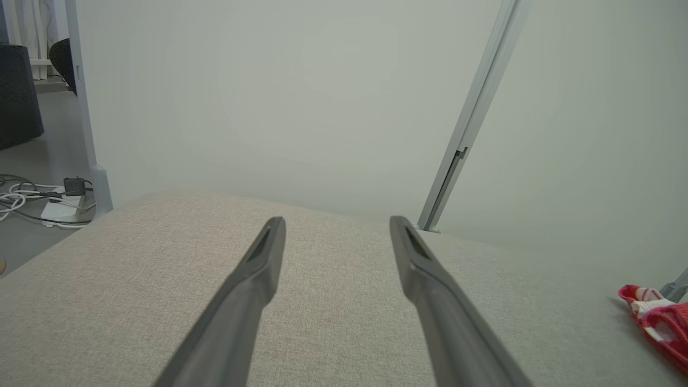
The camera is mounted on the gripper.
[request] depth check: point (x=303, y=251) beyond point (x=298, y=19)?
[reply] nope
[request] is point (x=333, y=130) nearer to camera compared to point (x=193, y=234)
[reply] nope
[request] Kindly provide the distance between point (x=303, y=251) and point (x=298, y=19). Measure in cm. Use a full sentence.
[reply] Measured point to point, point (x=303, y=251) and point (x=298, y=19) are 54.8 cm apart.
